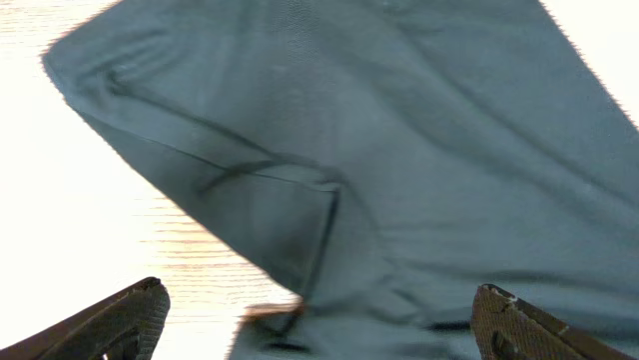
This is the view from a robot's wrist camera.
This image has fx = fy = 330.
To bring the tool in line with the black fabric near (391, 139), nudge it right.
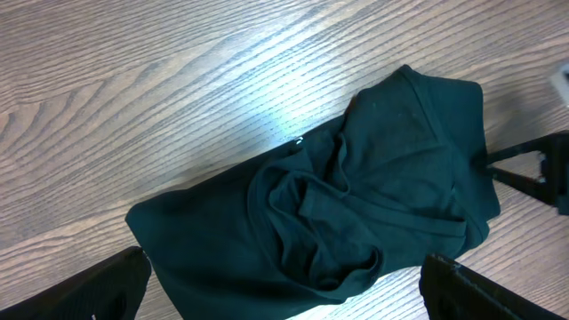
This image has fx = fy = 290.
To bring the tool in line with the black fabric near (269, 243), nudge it left.
